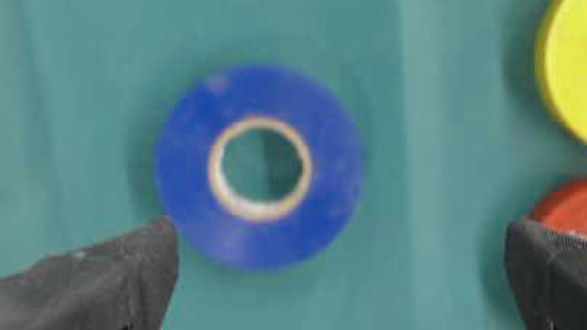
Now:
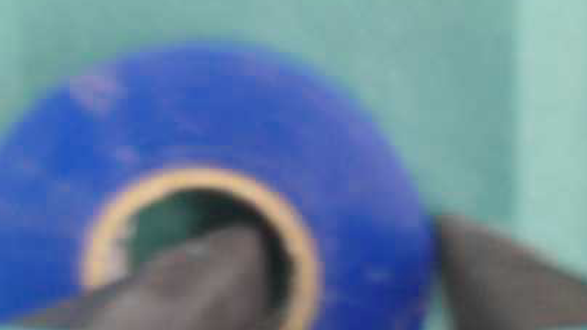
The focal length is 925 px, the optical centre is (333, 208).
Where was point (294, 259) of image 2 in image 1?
[301, 159]
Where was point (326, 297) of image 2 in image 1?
[315, 176]
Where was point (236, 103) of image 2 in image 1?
[276, 90]
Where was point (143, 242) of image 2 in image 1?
[232, 157]
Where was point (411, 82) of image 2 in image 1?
[354, 83]
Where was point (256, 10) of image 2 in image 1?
[284, 52]
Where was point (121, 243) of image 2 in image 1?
[227, 152]
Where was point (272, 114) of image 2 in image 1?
[292, 94]
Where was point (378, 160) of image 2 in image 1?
[338, 115]
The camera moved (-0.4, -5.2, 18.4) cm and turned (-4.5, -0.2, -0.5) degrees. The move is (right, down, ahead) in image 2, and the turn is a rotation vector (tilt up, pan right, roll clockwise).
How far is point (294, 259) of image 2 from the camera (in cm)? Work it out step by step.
Match in image 1: (301, 159)
Lens distortion: small
Corrected for the turn = (301, 159) rotated by (4.5, 0.2, 0.5) degrees = (305, 85)
Disparity in y = 85 − 259 = -174 px
Pixels from centre = 85 − 208 = -123 px
Depth = (focal length × move down − pixels from centre × move ahead) / disparity = (925 × (-5.2) − (-123) × 18.4) / (-174) = (-4810 − (-2263.2)) / (-174) = -2546.8 / (-174) = 14.6 cm
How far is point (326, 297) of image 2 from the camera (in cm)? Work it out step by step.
Match in image 1: (315, 176)
Lens distortion: small
Corrected for the turn = (315, 176) rotated by (4.5, 0.2, 0.5) degrees = (319, 103)
Disparity in y = 103 − 297 = -194 px
Pixels from centre = 103 − 208 = -105 px
Depth = (focal length × move down − pixels from centre × move ahead) / disparity = (925 × (-5.2) − (-105) × 18.4) / (-194) = (-4810 − (-1932)) / (-194) = -2878 / (-194) = 14.8 cm
